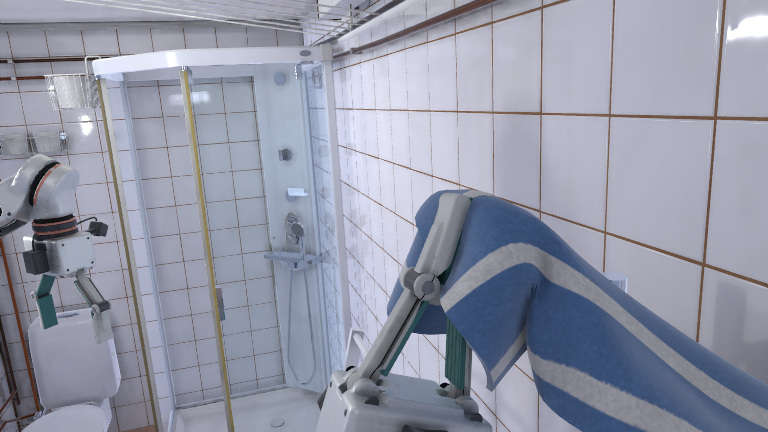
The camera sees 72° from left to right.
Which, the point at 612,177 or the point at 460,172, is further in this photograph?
the point at 460,172

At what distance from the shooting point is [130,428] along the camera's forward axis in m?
2.96

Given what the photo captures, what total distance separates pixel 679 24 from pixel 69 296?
2978mm

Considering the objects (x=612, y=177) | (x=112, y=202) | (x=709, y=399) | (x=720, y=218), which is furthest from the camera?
(x=112, y=202)

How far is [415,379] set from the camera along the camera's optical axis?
0.37m

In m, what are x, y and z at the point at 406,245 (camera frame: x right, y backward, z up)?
(0.065, -1.535, -0.085)

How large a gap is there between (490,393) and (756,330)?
0.66 meters

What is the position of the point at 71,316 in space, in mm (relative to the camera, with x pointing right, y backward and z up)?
(-1549, -2629, -498)

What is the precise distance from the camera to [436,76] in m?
1.19

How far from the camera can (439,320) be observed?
421 millimetres

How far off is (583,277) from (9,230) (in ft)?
3.00

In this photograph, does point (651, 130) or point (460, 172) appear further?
point (460, 172)

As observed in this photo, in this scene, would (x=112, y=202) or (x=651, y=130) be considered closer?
(x=651, y=130)

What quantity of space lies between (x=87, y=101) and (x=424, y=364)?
1641mm

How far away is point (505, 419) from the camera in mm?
1054

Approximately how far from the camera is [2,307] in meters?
2.66

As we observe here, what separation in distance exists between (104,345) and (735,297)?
2801 mm

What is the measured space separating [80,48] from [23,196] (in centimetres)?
208.0

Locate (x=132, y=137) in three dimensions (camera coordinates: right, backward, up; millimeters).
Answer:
(-1233, -2601, 385)

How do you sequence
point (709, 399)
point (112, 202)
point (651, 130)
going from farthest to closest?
point (112, 202) → point (651, 130) → point (709, 399)

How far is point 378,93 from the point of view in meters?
1.63

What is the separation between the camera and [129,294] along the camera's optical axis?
2821 millimetres

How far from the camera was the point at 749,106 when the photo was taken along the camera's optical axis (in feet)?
1.62
